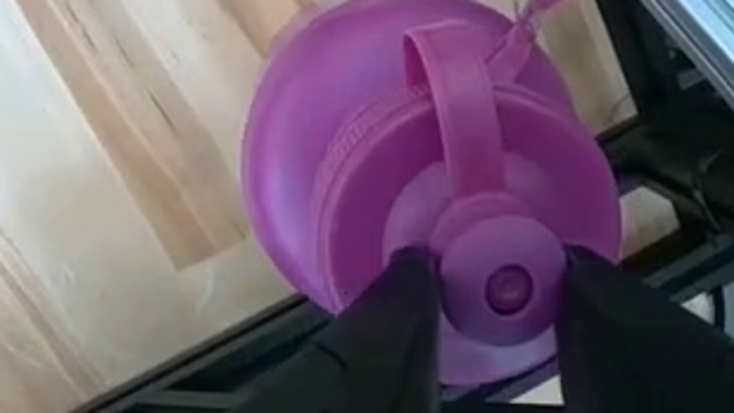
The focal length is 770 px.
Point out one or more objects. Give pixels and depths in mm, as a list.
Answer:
- pink bottle (428, 181): 111 mm

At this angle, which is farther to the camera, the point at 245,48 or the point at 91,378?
the point at 91,378

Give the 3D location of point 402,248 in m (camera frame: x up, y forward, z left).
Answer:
(-0.006, 0.112, -0.005)

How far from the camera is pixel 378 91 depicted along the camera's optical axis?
14.2 centimetres

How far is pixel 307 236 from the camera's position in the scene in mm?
146

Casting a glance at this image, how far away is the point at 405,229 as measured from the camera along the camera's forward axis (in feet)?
0.37

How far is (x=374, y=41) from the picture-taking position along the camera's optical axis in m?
0.15

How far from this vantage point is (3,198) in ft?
0.90

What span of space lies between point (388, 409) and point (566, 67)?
0.814ft

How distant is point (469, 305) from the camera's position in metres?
0.10

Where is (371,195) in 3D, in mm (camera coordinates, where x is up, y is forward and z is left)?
(2, 114, -1)

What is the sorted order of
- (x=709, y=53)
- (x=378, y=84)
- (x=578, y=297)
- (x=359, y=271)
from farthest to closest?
(x=709, y=53) → (x=378, y=84) → (x=359, y=271) → (x=578, y=297)

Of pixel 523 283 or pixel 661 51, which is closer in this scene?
pixel 523 283

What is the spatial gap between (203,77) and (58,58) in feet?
0.16

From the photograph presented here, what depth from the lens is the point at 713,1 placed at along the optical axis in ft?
0.75

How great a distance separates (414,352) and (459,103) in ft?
0.13

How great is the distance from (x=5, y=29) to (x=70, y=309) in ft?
0.33

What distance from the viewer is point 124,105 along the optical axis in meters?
0.27
